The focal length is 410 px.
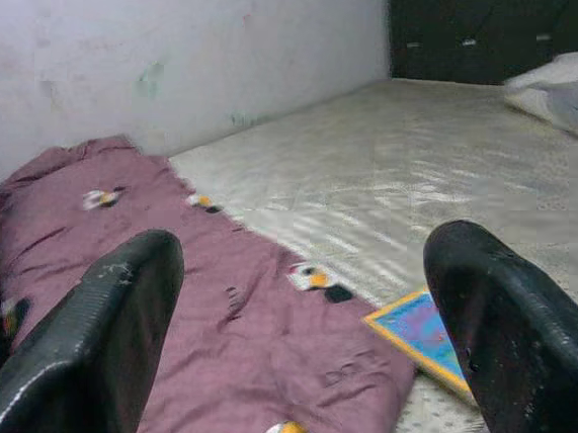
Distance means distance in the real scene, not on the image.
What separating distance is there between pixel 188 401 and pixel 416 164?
0.830m

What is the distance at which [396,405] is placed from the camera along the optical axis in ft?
1.527

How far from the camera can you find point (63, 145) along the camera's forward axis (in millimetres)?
1289

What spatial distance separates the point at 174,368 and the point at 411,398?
1.038 ft

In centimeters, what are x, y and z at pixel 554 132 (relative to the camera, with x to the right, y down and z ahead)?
(72.6, -23.2, 114.8)

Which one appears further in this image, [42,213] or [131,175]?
[131,175]

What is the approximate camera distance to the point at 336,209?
3.086ft

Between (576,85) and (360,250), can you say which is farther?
(576,85)

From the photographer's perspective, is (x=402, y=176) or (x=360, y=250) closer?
(x=360, y=250)

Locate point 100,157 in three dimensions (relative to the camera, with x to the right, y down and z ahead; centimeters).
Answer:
(-58.4, -18.4, 126.7)

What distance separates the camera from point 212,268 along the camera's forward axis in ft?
2.550

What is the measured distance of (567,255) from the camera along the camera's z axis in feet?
2.284

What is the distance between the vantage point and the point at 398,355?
52.8 centimetres

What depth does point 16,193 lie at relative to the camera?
3.761 feet

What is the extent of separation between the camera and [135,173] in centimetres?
121.8

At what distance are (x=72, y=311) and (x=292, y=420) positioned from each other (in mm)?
446

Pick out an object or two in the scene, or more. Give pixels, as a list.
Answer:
- white wall (157,55)

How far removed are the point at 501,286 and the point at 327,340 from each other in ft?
1.644
